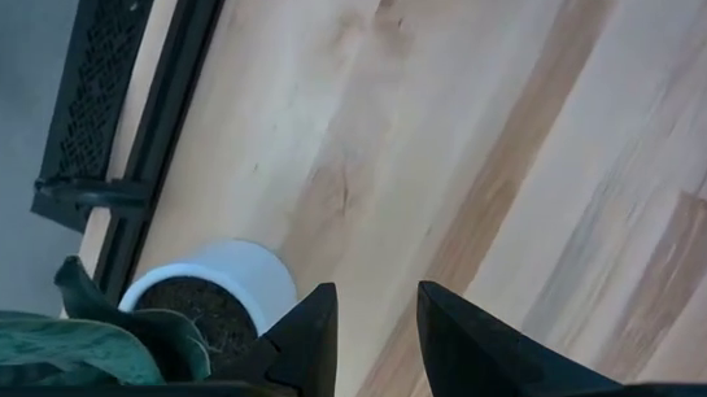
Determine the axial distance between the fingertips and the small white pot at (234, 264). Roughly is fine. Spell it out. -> One hundred forty-three millimetres
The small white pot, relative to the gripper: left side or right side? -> Left
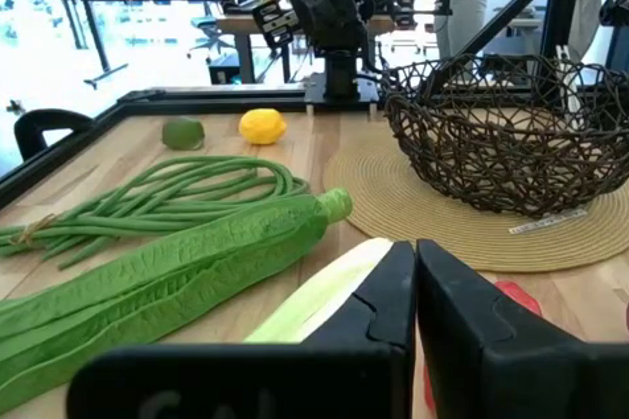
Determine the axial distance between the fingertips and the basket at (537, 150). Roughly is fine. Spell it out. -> Two hundred sixty-eight millimetres
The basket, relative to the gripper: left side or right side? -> Right
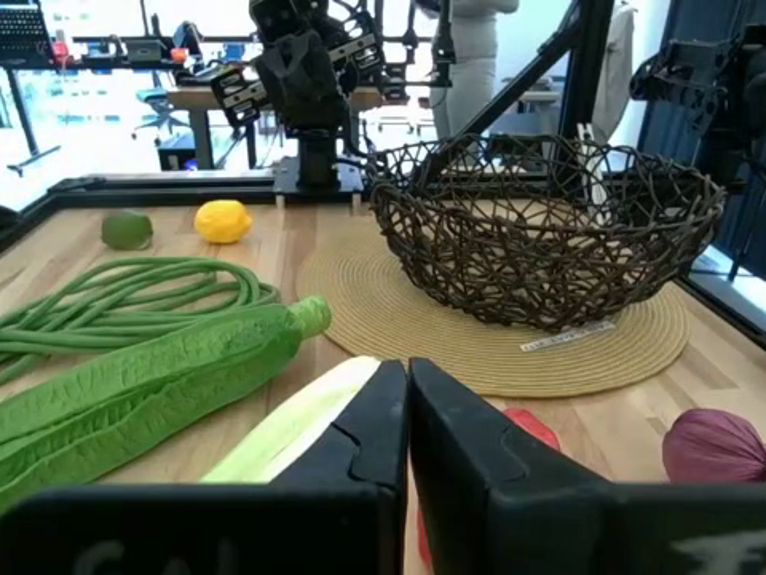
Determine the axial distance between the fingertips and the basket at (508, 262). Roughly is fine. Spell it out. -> Two hundred eighty-three millimetres
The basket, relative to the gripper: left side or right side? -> Right
